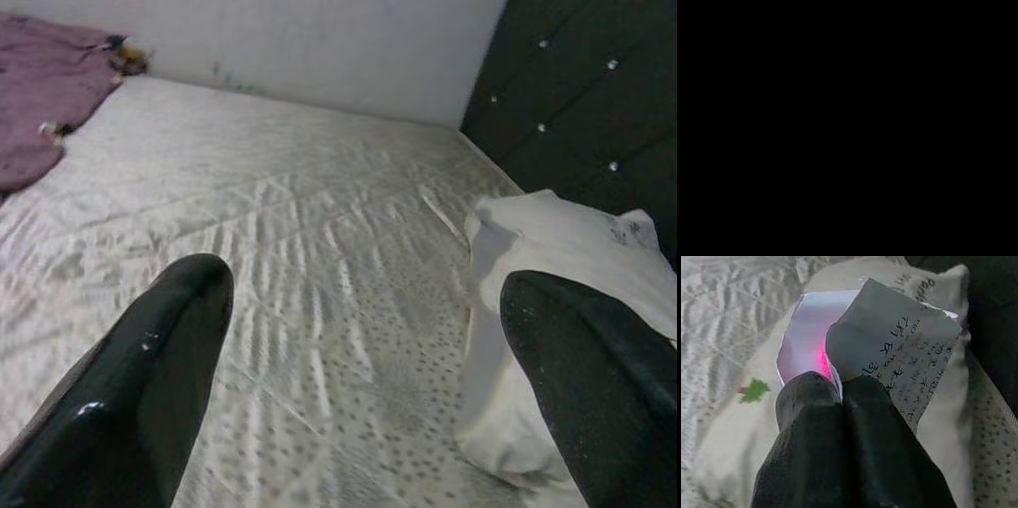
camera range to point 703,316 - 72.8 centimeters.
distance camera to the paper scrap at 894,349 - 12.9 centimeters.
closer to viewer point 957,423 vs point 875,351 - Point 875,351.
